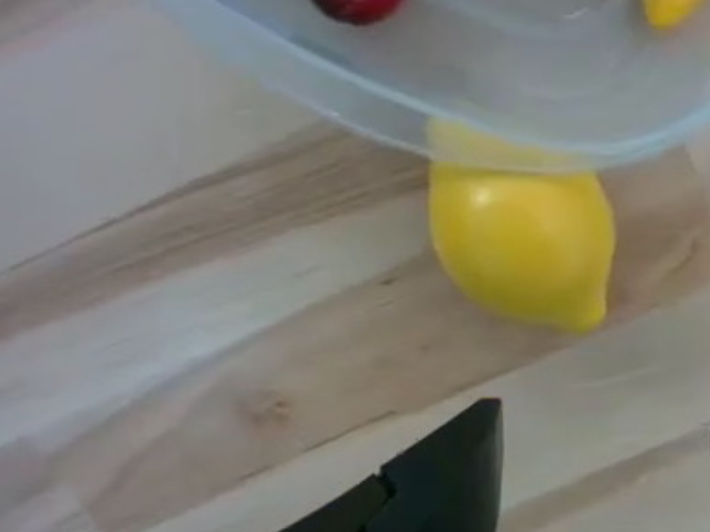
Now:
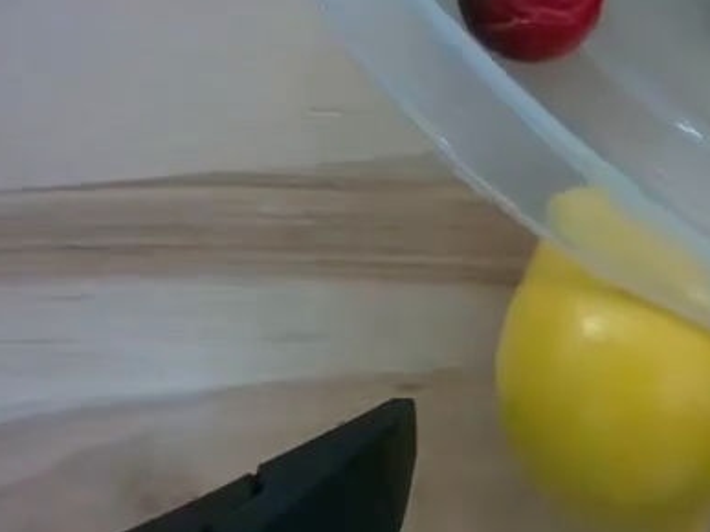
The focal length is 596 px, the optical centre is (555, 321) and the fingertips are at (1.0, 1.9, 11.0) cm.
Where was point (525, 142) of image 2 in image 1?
[378, 101]
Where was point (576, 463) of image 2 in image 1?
[504, 286]
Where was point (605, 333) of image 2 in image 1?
[491, 200]
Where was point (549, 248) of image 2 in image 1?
[436, 159]
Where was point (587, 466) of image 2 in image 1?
[511, 286]
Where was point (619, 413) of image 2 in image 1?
[516, 247]
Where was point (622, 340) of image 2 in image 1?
[505, 201]
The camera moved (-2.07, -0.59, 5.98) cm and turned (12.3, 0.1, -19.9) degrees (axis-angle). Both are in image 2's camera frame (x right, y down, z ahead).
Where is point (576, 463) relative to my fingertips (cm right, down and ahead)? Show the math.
Same point in image 1: (504, 286)
Lens distortion: small
Without the rotation = (504, 286) rotated by (-12.3, -0.1, 19.9) degrees = (495, 396)
Shift in x = 495 - 576 = -81 px
Pixels from centre = 495 - 555 = -60 px
Depth = (focal length × move right - pixels from centre × move ahead) / shift = (596 × (-2.07) - (-60) × 5.98) / (-81) = (-1233.72 - (-358.8)) / (-81) = -874.92 / (-81) = 10.8 cm
Right of the camera = (x - centre x) × depth / focal length = (576 - 555) × 10.8 / 596 = 0.4 cm
Down from the camera = (y - centre y) × depth / focal length = (463 - 321) × 10.8 / 596 = 2.6 cm
Offset = (right, down, depth) - fingertips = (0.4, 2.6, 10.8) - (1.0, 1.9, 11.0) = (-0.6, 0.7, -0.2) cm
Between the fingers? yes
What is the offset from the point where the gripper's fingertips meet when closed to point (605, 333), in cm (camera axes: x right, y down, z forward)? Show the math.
Same point in image 1: (491, 200)
Lens distortion: small
Without the rotation = (491, 200) rotated by (-12.3, -0.1, 19.9) degrees = (514, 313)
Shift in x = 514 - 605 = -91 px
Pixels from centre = 514 - 555 = -41 px
Depth = (focal length × move right - pixels from centre × move ahead) / shift = (596 × (-2.07) - (-41) × 5.98) / (-91) = (-1233.72 - (-245.18)) / (-91) = -988.54 / (-91) = 10.9 cm
Right of the camera = (x - centre x) × depth / focal length = (605 - 555) × 10.9 / 596 = 0.9 cm
Down from the camera = (y - centre y) × depth / focal length = (333 - 321) × 10.9 / 596 = 0.2 cm
Offset = (right, down, depth) - fingertips = (0.9, 0.2, 10.9) - (1.0, 1.9, 11.0) = (-0.1, -1.7, -0.1) cm
Between the fingers? maybe
